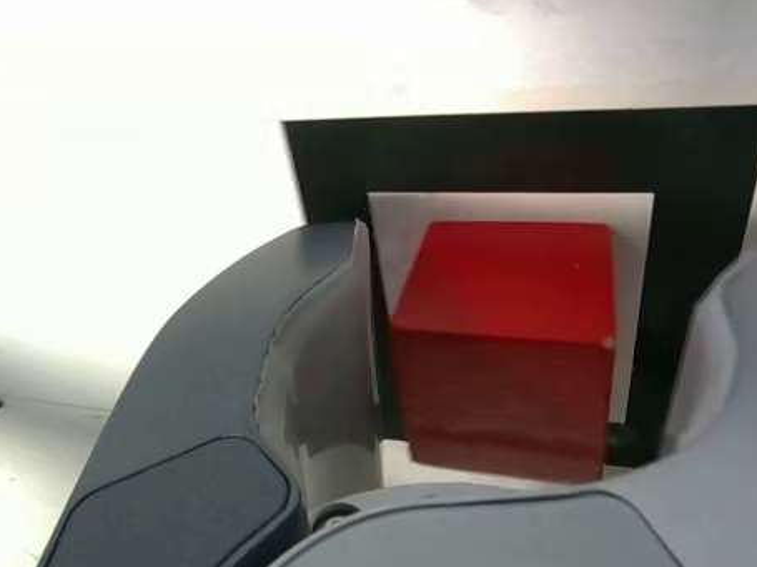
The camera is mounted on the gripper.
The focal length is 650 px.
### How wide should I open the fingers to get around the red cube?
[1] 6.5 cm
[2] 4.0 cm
2

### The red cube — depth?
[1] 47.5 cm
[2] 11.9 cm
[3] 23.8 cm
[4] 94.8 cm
2

